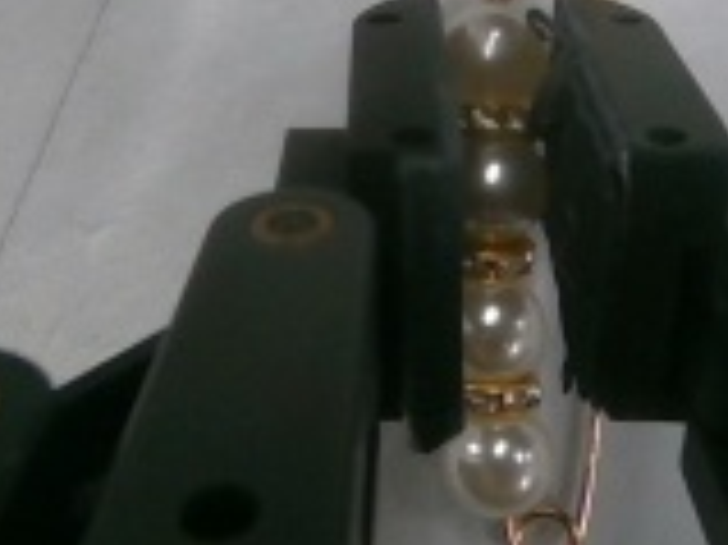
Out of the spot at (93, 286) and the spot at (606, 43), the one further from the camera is the spot at (93, 286).
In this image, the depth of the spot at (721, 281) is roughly 79 mm.
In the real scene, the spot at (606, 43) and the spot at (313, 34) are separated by 34 mm, point to point.
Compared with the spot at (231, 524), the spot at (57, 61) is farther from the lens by 52 mm.
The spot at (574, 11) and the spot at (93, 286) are 60 mm apart.
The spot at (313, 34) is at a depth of 109 mm.
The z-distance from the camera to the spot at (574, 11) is 97 mm.
